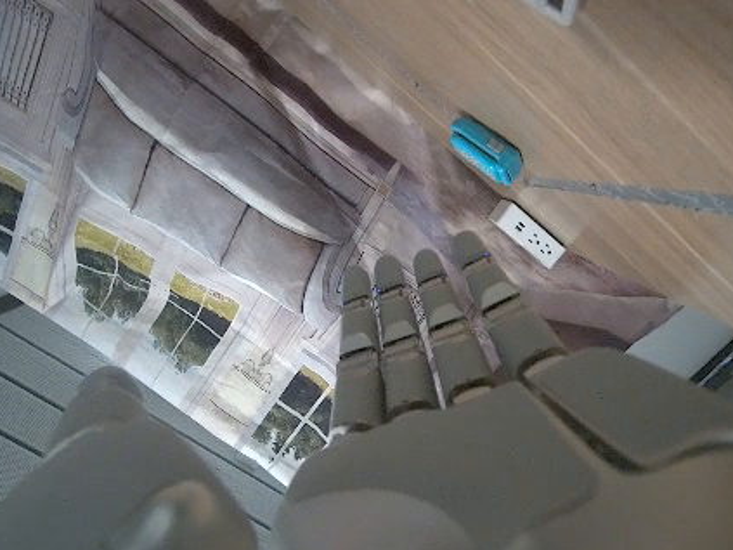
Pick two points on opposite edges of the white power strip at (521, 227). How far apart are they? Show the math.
Actual span ≈ 14.6 cm
Opposite edges: (497, 206), (557, 259)
Span in the image = √((557 - 497)² + (259 - 206)²) = 80 px
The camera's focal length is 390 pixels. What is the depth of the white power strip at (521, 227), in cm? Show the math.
Distance from the camera = focal length · actual span / span in the image = 390 · 14.6 / 80 = 71.2 cm
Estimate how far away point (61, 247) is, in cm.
81.2
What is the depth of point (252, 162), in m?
0.733
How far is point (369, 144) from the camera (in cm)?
77.5
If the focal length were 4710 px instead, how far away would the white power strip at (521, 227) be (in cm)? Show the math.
Distance from the camera = focal length · actual span / span in the image = 4710 · 14.6 / 80 = 859.6 cm
